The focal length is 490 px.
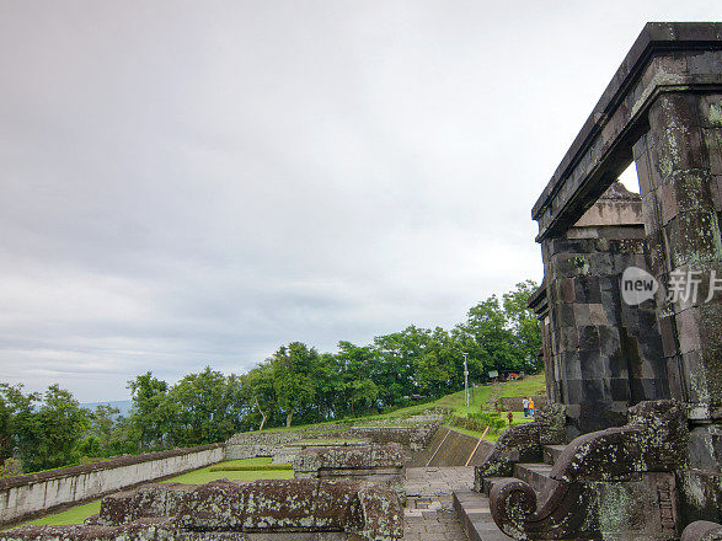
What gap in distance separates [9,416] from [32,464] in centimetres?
374

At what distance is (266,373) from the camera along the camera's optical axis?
5412 centimetres

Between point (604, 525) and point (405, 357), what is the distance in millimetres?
61939

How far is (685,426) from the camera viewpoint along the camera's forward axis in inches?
171

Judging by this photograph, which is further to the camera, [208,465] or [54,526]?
[208,465]

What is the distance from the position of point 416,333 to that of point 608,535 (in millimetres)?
63461

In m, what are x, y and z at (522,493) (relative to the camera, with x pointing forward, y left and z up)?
(4.18, -1.42, -1.96)

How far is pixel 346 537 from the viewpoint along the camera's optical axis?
390 cm

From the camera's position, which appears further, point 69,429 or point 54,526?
point 69,429

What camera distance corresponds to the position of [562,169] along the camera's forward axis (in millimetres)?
7810

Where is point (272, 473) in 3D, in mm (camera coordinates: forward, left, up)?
(19517, 3409, -8002)

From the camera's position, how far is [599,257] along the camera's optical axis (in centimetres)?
820

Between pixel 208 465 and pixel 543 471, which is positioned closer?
pixel 543 471

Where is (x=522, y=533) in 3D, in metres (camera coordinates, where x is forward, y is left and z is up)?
(4.12, -1.40, -2.28)

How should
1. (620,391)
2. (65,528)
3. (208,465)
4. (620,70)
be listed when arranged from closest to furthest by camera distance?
1. (65,528)
2. (620,70)
3. (620,391)
4. (208,465)

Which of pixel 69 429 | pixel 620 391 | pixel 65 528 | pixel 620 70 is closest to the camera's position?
pixel 65 528

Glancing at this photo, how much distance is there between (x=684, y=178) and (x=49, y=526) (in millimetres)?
6358

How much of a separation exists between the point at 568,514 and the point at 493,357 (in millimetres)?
59217

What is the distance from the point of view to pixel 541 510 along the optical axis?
417 cm

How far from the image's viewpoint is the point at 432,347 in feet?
204

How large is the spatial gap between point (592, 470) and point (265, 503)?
9.27 ft

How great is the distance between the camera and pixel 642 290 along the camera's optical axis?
8055mm

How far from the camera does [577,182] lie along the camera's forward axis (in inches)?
289
